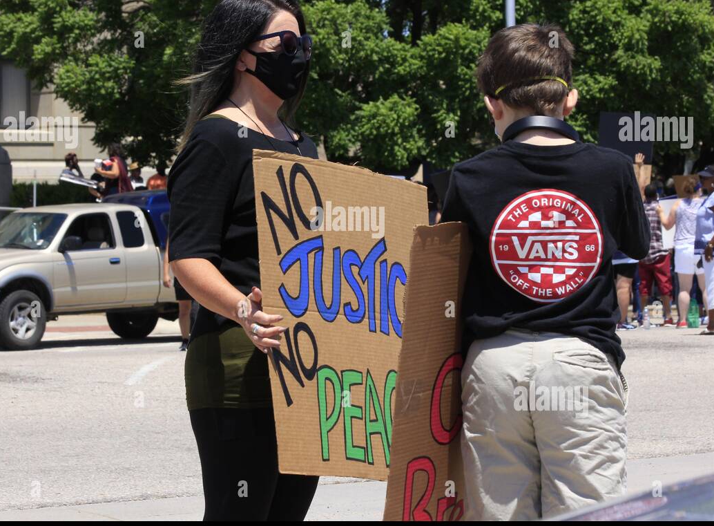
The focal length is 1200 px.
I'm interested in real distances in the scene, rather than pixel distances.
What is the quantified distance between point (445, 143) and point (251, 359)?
21071mm

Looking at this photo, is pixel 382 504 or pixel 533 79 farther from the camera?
pixel 382 504

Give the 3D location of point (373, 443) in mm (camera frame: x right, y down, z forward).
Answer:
(46, 490, 3261)

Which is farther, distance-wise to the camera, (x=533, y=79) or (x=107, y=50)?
(x=107, y=50)

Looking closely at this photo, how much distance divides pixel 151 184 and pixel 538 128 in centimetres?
1868

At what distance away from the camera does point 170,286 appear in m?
14.8

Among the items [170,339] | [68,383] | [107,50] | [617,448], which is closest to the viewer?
[617,448]

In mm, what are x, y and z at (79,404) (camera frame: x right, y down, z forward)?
(-2273, 1155, 9813)

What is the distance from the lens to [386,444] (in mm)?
3308

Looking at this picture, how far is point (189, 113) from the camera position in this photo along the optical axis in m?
3.31

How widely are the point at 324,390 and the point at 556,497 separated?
0.65 meters

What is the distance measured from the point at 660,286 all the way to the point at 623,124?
3279 millimetres

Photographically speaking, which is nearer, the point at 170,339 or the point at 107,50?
the point at 170,339

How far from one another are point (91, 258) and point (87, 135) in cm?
1434

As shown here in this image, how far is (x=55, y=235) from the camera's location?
15.0 metres

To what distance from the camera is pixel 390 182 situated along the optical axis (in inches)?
132

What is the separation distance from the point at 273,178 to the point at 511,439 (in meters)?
0.89

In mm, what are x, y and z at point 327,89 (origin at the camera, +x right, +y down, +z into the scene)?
(-558, -3292, 22718)

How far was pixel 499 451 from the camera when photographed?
119 inches

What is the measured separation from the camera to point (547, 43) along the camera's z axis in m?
3.17

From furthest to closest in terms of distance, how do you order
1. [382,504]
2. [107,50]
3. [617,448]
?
[107,50] > [382,504] > [617,448]

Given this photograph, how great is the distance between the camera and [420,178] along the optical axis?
30.7m

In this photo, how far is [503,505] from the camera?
2993 mm
